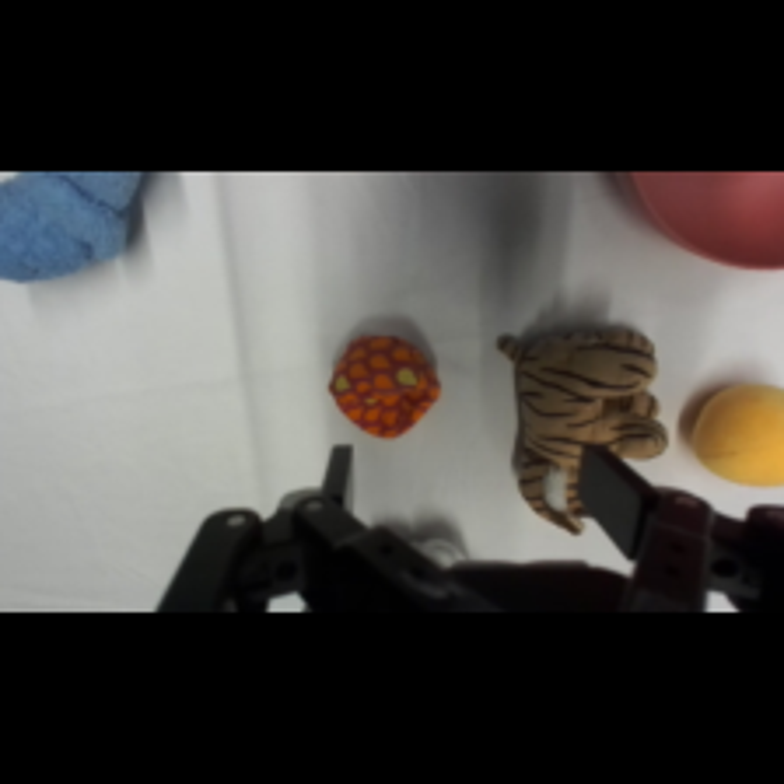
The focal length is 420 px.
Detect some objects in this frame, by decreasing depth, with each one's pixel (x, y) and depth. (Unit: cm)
orange patterned ball: [386, 386], 26.8 cm
yellow ball: [740, 435], 26.7 cm
red bowl: [736, 218], 25.4 cm
blue cloth: [50, 222], 24.7 cm
tiger plush toy: [575, 390], 24.7 cm

